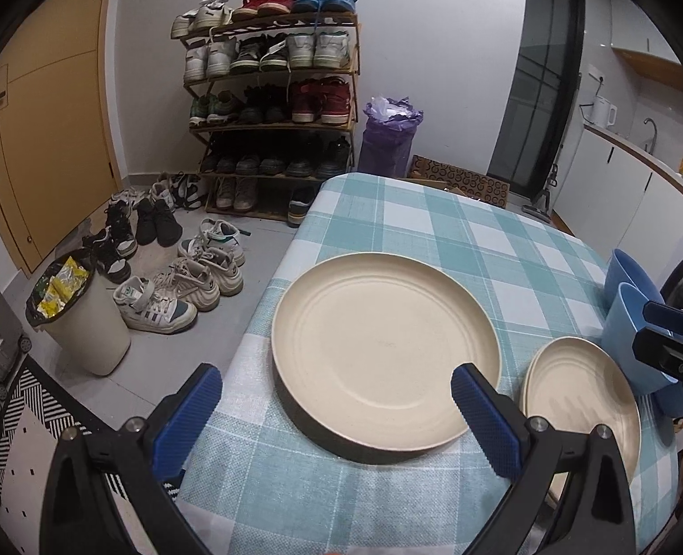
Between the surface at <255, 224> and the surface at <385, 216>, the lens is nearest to the surface at <385, 216>.
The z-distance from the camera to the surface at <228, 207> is 116.0 cm.
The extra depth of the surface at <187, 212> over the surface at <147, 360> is 54.3 cm.
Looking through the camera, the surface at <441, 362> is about 22.4 cm away.
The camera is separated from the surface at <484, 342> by 22.6 cm.
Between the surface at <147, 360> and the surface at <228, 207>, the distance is 78.3 cm.
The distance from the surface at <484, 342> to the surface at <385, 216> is 24.5 cm.
